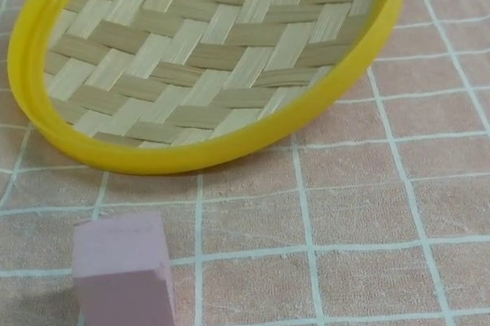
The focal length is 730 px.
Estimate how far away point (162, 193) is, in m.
0.352
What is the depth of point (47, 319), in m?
0.300
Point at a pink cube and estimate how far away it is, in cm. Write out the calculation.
Pixel: (124, 273)
Endpoints: (73, 282), (170, 271)
Apparent size = sqrt((170 - 73)^2 + (282 - 271)^2) = 98 px
Physical size: about 3.5 cm
Distance = focal length * physical size / apparent size = 730 * 3.5 / 98 = 26.1 cm
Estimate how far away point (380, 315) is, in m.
0.284
